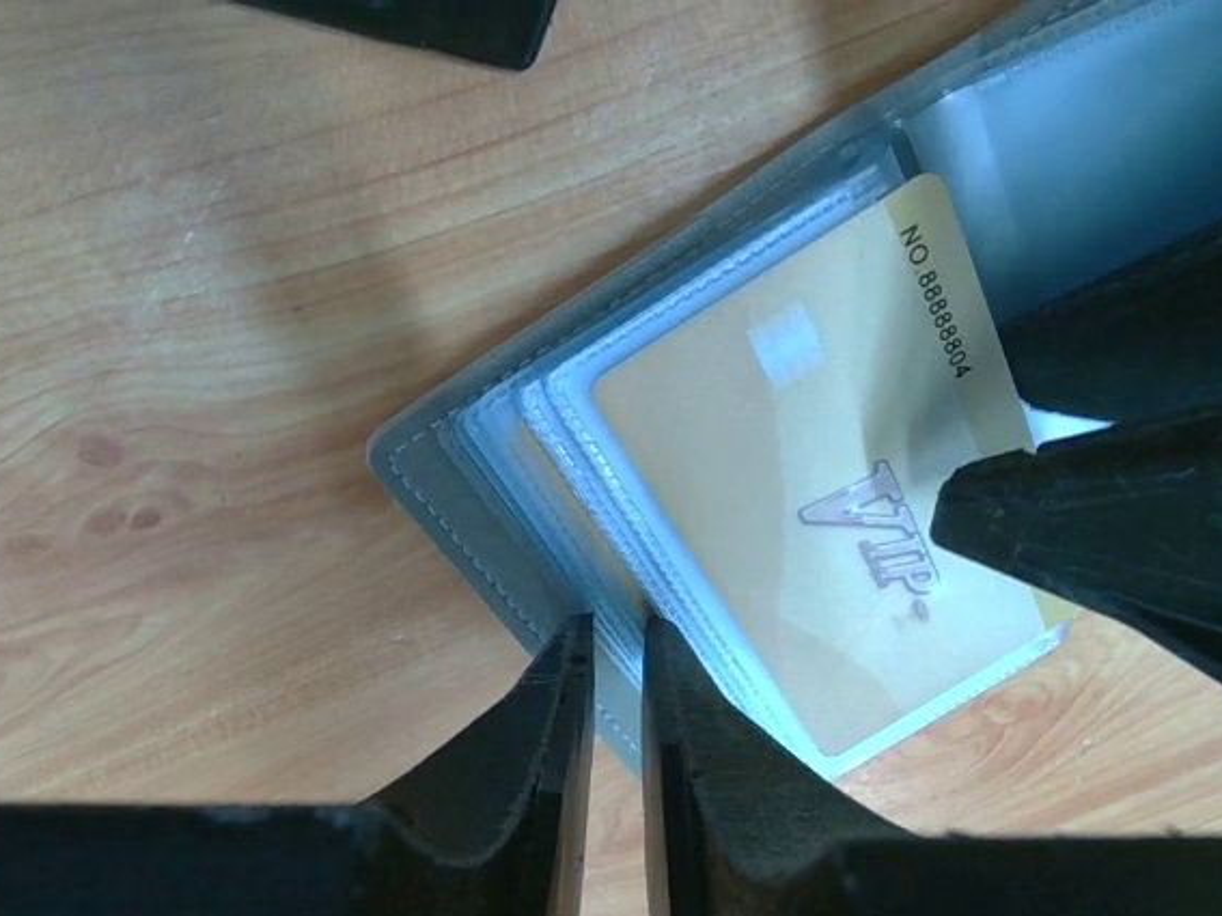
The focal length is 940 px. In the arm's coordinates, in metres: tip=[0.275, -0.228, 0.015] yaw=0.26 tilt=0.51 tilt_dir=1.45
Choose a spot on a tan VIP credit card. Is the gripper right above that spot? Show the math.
Tan VIP credit card: at (794, 496)
Spot straight below the gripper: (605, 608)
Error right in the image ≈ 0.026 m
Error up in the image ≈ 0.024 m
Image right, in the arm's axes = (cos(yaw), sin(yaw)) = (cos(0.26), sin(0.26)) = (0.966, 0.257)
Image up, in the arm's axes = (-sin(yaw), cos(yaw)) = (-0.257, 0.966)
Move = error right × image right + error up × image up = 0.026 × (0.966, 0.257) + 0.024 × (-0.257, 0.966) = (0.019, 0.030) m
Goal = tip + move = (0.275, -0.228) + (0.019, 0.030) = (0.294, -0.198) m
Distance to move = √(0.019² + 0.030²) = 0.036 m
Lined up (within 0.02 m)? 0.036 ≥ 0.02, so no
